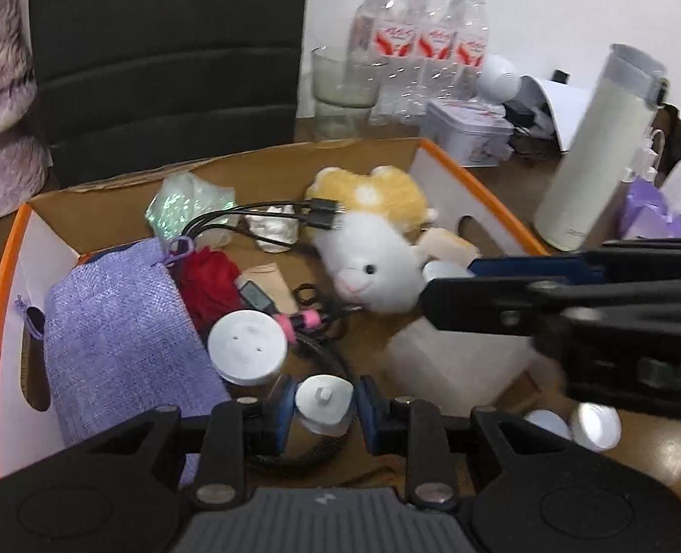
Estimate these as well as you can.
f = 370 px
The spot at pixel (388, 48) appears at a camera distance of 388 mm.
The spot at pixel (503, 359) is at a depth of 186 mm.
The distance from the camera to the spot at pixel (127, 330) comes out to 166 mm.
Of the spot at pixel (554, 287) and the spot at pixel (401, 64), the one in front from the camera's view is the spot at pixel (554, 287).
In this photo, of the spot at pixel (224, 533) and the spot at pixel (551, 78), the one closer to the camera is the spot at pixel (224, 533).
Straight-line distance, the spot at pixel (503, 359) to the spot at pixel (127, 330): 198 mm.
